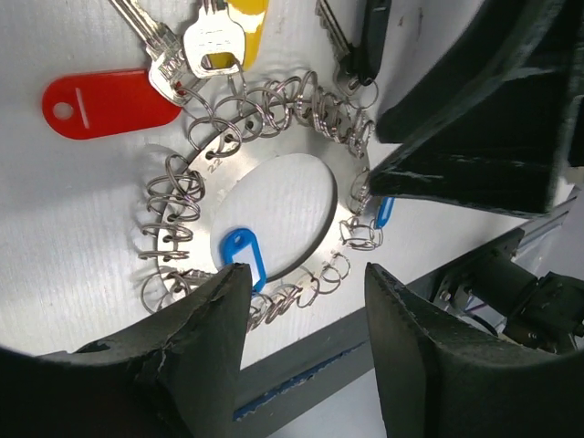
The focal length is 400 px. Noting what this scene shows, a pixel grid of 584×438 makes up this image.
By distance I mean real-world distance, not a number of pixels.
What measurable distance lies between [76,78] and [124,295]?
0.328 ft

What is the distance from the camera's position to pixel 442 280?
44.8 cm

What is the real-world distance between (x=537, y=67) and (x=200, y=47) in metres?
0.123

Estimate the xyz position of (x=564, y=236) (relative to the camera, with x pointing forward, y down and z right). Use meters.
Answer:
(0.678, 0.032, 0.486)

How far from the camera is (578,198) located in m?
0.645

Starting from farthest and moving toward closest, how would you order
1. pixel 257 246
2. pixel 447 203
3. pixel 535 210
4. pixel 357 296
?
pixel 357 296 > pixel 257 246 > pixel 447 203 > pixel 535 210

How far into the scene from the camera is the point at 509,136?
155mm

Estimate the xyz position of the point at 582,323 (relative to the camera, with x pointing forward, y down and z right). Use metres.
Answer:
(0.378, 0.104, 0.291)

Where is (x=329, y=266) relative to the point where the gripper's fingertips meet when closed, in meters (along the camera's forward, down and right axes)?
(0.139, 0.015, 0.023)

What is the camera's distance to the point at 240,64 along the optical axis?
16.4 cm

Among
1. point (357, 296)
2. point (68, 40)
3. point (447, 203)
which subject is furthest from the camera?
point (357, 296)

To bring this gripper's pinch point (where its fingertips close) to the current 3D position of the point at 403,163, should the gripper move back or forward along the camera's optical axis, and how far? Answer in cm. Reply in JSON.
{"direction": "forward", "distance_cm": 3.0}

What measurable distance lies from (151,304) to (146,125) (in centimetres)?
9.4

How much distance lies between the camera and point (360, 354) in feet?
1.359

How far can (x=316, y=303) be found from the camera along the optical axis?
30.3cm

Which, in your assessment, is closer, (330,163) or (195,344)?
(195,344)

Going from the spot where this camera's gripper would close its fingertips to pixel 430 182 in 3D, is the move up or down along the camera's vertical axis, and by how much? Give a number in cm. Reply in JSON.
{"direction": "up", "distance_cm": 3.6}

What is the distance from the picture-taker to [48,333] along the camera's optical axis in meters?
0.174

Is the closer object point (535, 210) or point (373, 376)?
point (535, 210)

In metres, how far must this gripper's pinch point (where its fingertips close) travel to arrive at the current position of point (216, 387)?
0.059

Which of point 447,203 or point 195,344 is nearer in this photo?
point 195,344

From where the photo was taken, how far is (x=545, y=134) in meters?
0.148

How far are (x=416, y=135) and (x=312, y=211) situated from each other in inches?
3.53

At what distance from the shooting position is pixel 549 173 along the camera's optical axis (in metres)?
0.150

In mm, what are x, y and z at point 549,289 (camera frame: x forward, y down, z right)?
(417, 77, 282)

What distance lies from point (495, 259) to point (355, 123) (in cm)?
35.1

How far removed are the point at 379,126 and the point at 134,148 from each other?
0.464 feet
